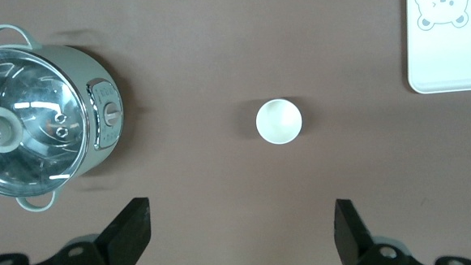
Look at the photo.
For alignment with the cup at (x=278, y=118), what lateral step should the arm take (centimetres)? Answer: Around 3.7 centimeters right.
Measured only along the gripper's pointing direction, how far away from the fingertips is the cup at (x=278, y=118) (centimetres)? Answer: 36.9 centimeters from the fingertips.
